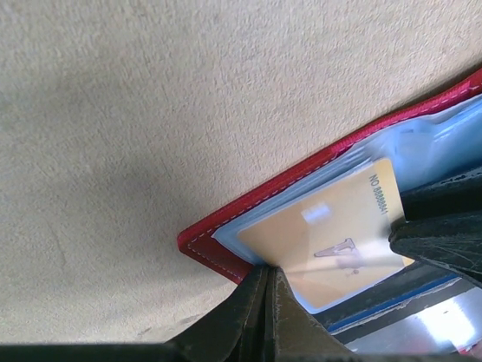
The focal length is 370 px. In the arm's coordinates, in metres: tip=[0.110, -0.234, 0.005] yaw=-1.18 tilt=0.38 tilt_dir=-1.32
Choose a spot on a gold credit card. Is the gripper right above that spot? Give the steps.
Gold credit card: at (322, 233)
Where the gripper would land: (262, 259)
Offset right in the image ~ 0.020 m
Offset up in the image ~ 0.021 m
Image right, in the arm's axes = (cos(yaw), sin(yaw)) = (cos(-1.18), sin(-1.18)) = (0.381, -0.925)
Image up, in the arm's axes = (-sin(yaw), cos(yaw)) = (0.925, 0.381)
Move = offset right * image right + offset up * image up = 0.020 * (0.381, -0.925) + 0.021 * (0.925, 0.381) = (0.027, -0.010) m
Goal = tip + move = (0.110, -0.234) + (0.027, -0.010) = (0.137, -0.244) m
Distance to move = sqrt(0.027**2 + (-0.010)**2) = 0.029 m
Lined up (within 0.02 m)? 0.029 >= 0.02, so no
